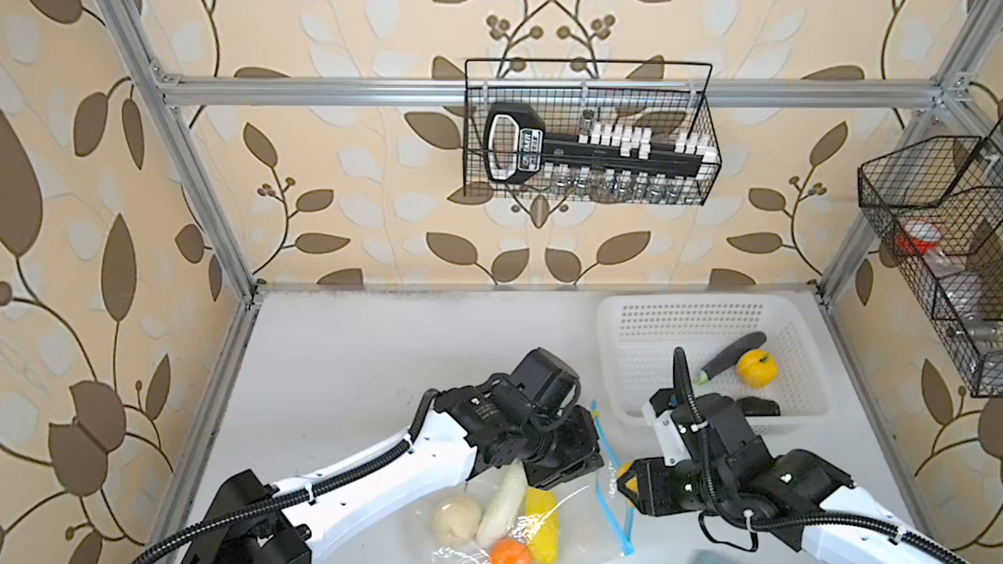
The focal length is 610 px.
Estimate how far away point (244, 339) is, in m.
1.170
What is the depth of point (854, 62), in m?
0.914
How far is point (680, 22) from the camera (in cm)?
87.1
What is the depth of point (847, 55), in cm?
91.0
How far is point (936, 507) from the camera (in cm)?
97.6
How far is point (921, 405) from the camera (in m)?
1.007
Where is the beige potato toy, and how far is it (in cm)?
(459, 521), 87.1 cm
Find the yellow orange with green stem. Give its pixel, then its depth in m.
(758, 369), 1.028 m
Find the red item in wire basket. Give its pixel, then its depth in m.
(916, 237), 0.824 m
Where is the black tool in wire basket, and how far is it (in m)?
(520, 145), 0.855 m
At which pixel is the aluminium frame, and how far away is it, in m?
(946, 95), 0.911 m
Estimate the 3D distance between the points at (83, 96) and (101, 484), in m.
0.521
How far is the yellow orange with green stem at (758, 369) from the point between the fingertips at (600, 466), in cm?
39.9
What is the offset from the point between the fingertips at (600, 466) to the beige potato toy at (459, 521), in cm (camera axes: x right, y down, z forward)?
-18.9, 9.2, 7.3
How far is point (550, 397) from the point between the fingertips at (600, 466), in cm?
20.0
